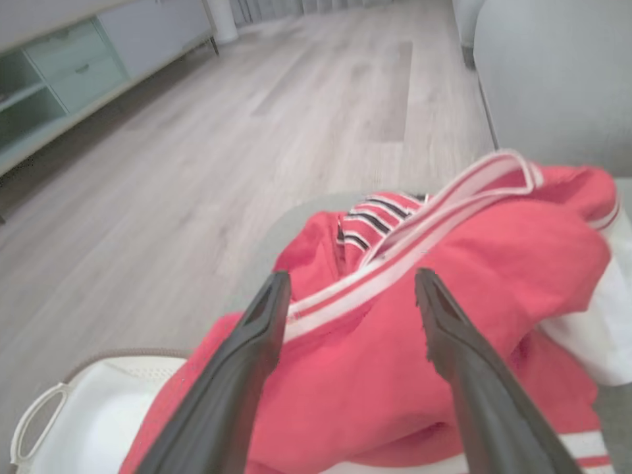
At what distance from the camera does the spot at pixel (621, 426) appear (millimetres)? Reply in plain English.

Relative to the camera, the spot at pixel (621, 426) sits at a depth of 136 millimetres.

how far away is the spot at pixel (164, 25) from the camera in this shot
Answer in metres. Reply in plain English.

The z-distance from the camera to the spot at pixel (164, 25) is 2.122 metres.

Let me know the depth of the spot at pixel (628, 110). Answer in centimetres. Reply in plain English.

The z-distance from the camera to the spot at pixel (628, 110) is 39.9 centimetres.

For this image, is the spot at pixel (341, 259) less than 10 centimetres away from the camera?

no

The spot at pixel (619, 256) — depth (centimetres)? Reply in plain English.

The spot at pixel (619, 256) lies at roughly 17.1 centimetres from the camera.

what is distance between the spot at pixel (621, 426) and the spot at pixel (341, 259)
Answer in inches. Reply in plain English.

The spot at pixel (341, 259) lies at a distance from the spot at pixel (621, 426) of about 7.2 inches.

